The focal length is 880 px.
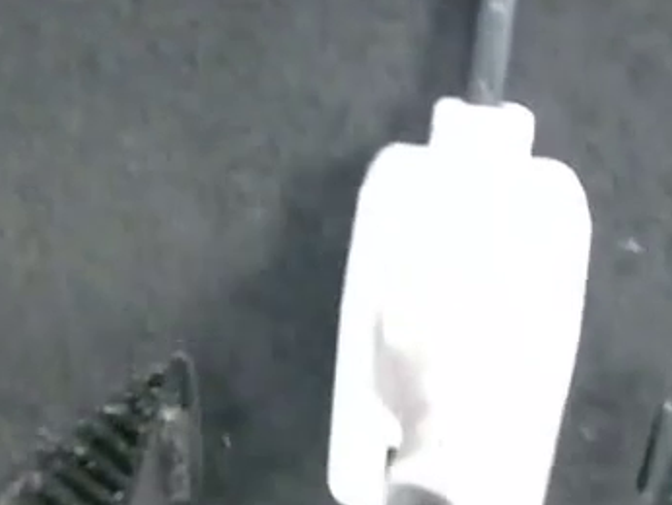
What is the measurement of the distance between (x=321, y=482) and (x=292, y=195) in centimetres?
5.3

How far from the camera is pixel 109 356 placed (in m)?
0.136

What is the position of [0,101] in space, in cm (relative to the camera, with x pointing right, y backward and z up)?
(-4.5, -11.7, 2.0)

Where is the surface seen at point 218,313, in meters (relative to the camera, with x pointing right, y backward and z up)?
(-0.018, -0.134, -0.009)

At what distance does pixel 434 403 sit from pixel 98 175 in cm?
5.6

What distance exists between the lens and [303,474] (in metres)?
0.149

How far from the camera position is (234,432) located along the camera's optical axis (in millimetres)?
144

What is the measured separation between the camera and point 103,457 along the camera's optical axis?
102 millimetres

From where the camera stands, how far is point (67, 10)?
0.112 m

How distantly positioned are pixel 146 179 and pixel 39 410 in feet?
0.146

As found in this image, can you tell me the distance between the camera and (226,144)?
0.122 m

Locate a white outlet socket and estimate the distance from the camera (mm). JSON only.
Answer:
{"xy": [459, 319], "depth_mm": 114}

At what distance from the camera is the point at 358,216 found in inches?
4.77

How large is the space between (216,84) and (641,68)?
57mm

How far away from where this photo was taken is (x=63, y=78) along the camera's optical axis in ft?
0.381
